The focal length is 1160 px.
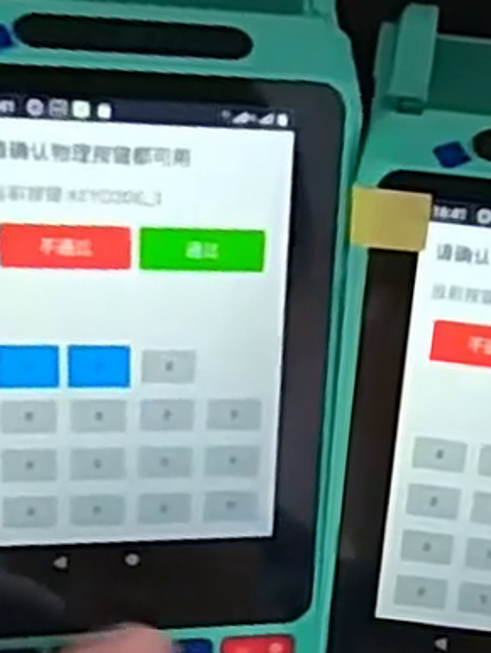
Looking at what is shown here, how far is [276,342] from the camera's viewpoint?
20.9 centimetres

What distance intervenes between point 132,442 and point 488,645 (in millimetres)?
77

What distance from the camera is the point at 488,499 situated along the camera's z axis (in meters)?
0.21

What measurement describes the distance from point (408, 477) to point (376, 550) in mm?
16

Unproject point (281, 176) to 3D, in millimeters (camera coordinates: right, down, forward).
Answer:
(6, -25, 201)

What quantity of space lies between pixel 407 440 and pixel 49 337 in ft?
0.21

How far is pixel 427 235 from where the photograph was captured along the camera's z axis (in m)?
0.20

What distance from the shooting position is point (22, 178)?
0.19 meters

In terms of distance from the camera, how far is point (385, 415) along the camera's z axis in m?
0.21

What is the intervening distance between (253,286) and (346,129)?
31 mm

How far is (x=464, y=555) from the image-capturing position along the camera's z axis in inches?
8.24

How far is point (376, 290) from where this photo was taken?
202mm

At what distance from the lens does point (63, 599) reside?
216 mm

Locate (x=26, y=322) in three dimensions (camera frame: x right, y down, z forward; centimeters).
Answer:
(-3.7, 0.0, 20.1)

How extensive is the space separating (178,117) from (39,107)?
2.2 cm

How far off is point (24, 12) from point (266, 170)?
0.04 metres

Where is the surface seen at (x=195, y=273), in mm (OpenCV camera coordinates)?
(-8, -9, 203)

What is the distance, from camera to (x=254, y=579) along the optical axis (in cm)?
22.2
